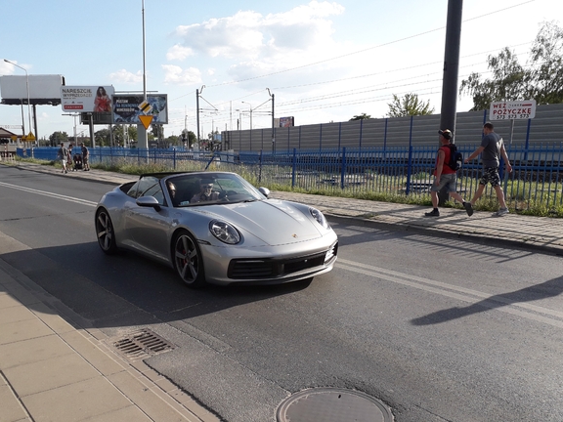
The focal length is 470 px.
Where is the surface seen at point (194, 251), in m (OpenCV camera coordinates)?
(-0.96, 0.44, 5.15)

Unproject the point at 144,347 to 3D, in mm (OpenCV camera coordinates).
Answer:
(-1129, 1121, 3874)

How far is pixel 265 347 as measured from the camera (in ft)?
12.4

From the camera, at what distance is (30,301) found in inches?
185

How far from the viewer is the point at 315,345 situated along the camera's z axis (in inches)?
149

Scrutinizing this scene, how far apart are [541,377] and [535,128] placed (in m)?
24.3

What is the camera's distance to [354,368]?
11.2ft

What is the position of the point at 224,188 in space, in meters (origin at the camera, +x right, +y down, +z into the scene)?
(-0.75, -0.30, 6.19)

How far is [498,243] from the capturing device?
7526mm

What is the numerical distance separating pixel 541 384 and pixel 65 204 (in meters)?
12.7

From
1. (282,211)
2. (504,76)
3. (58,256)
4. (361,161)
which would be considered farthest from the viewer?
(504,76)

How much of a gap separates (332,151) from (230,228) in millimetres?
11271

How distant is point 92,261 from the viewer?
674 centimetres

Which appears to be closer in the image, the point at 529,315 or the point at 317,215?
the point at 529,315

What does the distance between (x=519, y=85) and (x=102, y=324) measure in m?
43.9

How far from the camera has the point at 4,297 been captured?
479cm

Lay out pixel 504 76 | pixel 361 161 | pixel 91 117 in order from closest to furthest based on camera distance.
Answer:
pixel 361 161 < pixel 504 76 < pixel 91 117

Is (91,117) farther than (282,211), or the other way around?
(91,117)

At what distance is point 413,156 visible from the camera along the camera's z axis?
12992mm

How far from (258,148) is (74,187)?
99.9ft

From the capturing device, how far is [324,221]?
564 centimetres

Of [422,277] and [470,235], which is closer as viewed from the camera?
[422,277]

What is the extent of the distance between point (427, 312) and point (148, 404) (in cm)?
275
